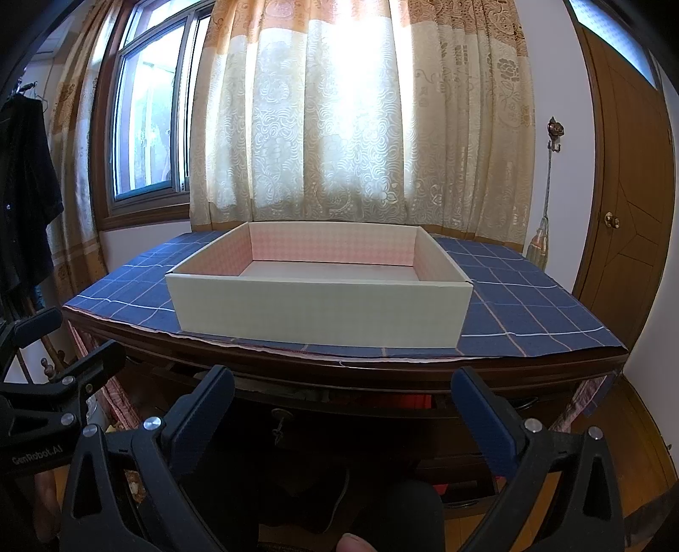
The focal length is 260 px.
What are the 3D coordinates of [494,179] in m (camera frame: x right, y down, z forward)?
(0.458, -0.340, 0.638)

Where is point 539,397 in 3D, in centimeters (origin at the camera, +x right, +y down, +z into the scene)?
(35.3, 18.8, 34.0)

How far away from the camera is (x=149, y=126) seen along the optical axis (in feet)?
2.58

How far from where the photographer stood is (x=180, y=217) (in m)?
0.86

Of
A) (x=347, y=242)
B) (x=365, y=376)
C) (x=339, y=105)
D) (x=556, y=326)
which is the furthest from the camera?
(x=339, y=105)

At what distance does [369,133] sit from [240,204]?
0.47 meters

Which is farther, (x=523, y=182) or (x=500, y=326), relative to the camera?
(x=523, y=182)

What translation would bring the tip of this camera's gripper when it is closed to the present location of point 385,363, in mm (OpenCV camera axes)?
(47, 43, 152)

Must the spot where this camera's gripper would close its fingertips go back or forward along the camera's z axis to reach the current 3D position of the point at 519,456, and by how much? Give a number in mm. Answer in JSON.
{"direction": "back", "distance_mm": 78}

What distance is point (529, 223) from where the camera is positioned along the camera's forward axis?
0.71 metres

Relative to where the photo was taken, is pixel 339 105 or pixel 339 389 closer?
pixel 339 389

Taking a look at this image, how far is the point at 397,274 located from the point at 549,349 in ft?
1.03

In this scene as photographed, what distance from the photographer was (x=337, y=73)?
551 mm

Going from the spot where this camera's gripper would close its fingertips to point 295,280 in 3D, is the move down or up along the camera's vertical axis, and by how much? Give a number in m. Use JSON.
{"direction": "up", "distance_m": 0.049}

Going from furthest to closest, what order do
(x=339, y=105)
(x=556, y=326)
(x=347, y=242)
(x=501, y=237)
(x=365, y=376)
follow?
1. (x=501, y=237)
2. (x=339, y=105)
3. (x=347, y=242)
4. (x=556, y=326)
5. (x=365, y=376)

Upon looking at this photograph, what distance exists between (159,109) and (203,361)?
3.969 ft

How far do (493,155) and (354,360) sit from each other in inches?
28.32

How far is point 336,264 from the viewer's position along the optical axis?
1.796 feet

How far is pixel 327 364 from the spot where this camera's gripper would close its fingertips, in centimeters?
16.0

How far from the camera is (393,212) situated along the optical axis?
0.75 metres

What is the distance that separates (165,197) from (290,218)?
63.9cm

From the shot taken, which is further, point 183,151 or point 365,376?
point 183,151

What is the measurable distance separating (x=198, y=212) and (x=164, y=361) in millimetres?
665

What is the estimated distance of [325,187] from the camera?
29.05 inches

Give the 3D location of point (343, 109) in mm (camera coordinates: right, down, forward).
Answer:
(4, -520, 610)

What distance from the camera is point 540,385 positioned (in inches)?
11.09

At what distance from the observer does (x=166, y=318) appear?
0.34 m
